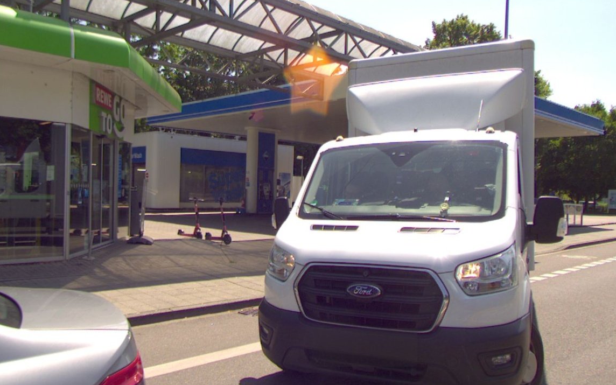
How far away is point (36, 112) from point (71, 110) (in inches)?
25.4

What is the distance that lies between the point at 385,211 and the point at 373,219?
0.69 feet

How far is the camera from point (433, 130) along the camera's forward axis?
587cm

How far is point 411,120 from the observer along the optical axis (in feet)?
20.0

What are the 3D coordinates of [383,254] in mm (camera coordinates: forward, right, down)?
(3734, 501, 406)

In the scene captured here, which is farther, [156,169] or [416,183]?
[156,169]

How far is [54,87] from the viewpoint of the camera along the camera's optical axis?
8913 mm

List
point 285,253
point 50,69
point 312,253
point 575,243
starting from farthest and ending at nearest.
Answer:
point 575,243
point 50,69
point 285,253
point 312,253

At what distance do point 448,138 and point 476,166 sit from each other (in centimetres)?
174

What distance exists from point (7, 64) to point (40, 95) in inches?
27.3

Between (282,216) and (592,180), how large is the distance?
61374 millimetres

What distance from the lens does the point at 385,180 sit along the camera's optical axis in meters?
6.62

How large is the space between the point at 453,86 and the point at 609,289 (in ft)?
19.8

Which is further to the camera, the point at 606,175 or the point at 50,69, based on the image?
the point at 606,175

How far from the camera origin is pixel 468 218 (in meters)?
4.13

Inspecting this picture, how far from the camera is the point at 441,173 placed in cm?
656

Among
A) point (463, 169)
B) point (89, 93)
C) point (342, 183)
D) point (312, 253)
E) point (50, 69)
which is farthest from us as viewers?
point (89, 93)

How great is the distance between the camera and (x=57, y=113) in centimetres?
895

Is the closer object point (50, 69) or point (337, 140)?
point (337, 140)

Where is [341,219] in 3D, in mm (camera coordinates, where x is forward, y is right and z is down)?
(4315, 255, 205)

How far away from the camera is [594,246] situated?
62.6ft

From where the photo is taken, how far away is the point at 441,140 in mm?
4908

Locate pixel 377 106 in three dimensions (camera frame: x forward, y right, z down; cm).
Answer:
(632, 77, -95)
